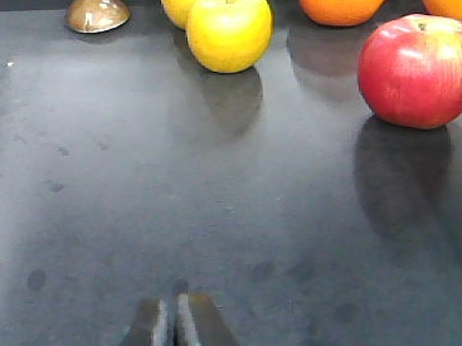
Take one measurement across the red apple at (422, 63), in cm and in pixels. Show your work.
Physical size ≈ 8.9 cm
Edges: (413, 126), (429, 15)
Size in pixels = √((429 - 413)² + (126 - 15)²) = 112 px
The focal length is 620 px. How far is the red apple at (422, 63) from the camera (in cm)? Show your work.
Distance from the camera = focal length × physical size / size in pixels = 620 × 8.9 / 112 = 49.3 cm
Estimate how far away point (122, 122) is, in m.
0.56
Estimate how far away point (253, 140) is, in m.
0.53
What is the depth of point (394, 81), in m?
0.49
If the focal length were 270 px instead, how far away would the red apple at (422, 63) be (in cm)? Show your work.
Distance from the camera = focal length × physical size / size in pixels = 270 × 8.9 / 112 = 21.5 cm
